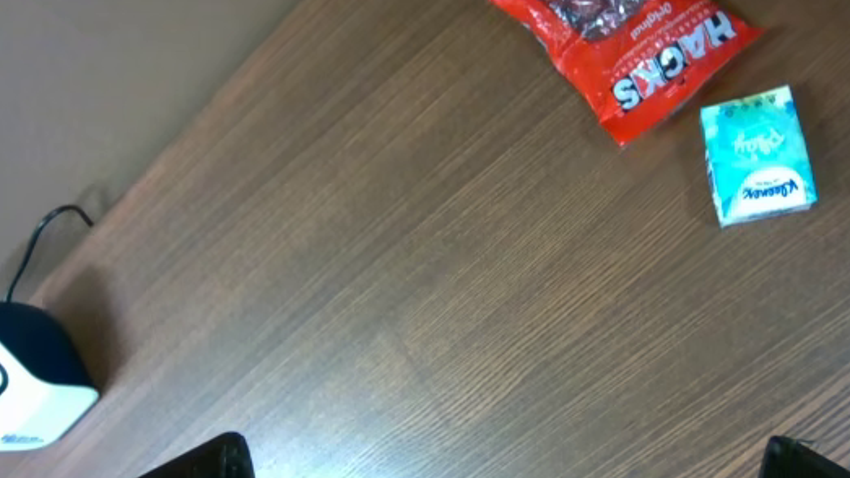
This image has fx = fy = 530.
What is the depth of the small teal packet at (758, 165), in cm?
32.4
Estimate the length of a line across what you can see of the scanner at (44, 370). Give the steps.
Actual size: about 12.3 cm
Edges: (44, 311), (44, 446)
Size in pixels = 446 - 311 = 135 px
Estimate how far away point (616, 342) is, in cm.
35.3
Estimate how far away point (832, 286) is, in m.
0.32
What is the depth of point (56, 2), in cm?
37.3
